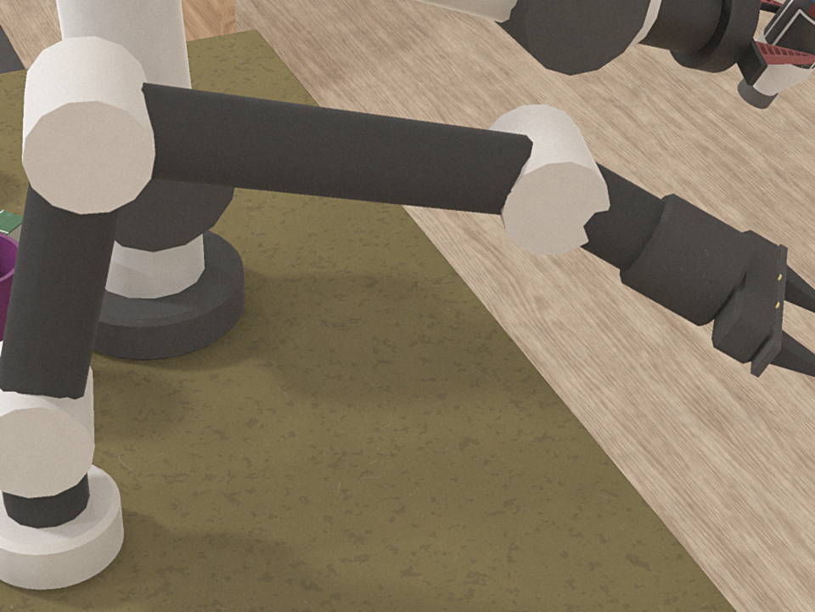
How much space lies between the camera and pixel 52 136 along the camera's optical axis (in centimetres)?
83.8

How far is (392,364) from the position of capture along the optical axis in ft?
3.88

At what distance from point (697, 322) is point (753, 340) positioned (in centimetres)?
4.7

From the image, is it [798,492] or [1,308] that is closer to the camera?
[1,308]

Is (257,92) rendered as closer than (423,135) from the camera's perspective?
No

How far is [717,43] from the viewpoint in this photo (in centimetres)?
127.6

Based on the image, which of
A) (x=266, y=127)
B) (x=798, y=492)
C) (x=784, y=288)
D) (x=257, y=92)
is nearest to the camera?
(x=266, y=127)

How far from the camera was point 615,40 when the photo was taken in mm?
1224

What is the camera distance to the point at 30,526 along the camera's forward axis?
99.2 centimetres

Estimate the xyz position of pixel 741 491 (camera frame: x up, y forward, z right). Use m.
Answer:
(-0.270, 2.516, 0.485)

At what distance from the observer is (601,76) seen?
3567 millimetres

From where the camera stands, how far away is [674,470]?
255.1 cm

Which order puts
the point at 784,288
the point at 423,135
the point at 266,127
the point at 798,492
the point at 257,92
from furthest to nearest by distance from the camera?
the point at 798,492 > the point at 257,92 > the point at 784,288 > the point at 423,135 > the point at 266,127

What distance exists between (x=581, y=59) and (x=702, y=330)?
1676 mm

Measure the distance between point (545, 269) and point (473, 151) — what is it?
200.9 cm

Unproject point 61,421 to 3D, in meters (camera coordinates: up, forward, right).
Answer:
(-0.062, 0.937, -0.187)

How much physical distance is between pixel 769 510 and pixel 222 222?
4.527ft

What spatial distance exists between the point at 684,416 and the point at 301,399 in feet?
5.21

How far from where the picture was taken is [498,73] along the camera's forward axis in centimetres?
356.7

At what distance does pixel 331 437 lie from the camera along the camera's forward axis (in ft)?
3.67

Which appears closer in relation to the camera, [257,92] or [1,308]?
[1,308]

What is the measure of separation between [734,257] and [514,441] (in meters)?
0.20

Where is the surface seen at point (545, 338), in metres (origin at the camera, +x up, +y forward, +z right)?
(-0.053, 2.814, 0.224)
